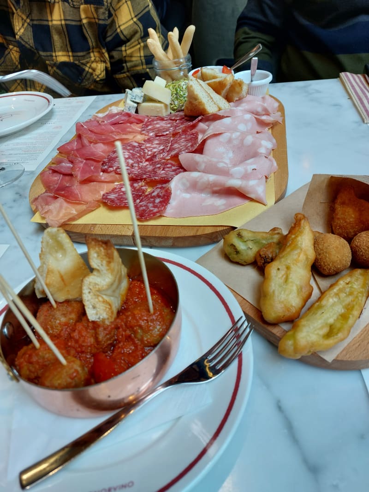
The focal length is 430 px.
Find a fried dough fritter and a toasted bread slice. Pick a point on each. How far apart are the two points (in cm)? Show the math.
Fried dough fritter: at (289, 275), depth: about 36.0 cm
Toasted bread slice: at (104, 281), depth: about 31.4 cm
Offset in the image plane: about 14.6 cm
Depth offset = 36.0 - 31.4 = 4.6 cm
Distance = sqrt(offset in the image plane^2 + depth offset^2) = sqrt(14.6^2 + 4.6^2) = 15.3 cm
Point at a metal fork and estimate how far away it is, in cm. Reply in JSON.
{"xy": [105, 426], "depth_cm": 28.1}
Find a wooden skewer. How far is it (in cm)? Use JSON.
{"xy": [134, 221], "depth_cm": 28.4}
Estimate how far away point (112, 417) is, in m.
0.285
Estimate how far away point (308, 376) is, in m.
0.337
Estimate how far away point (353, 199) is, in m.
0.431
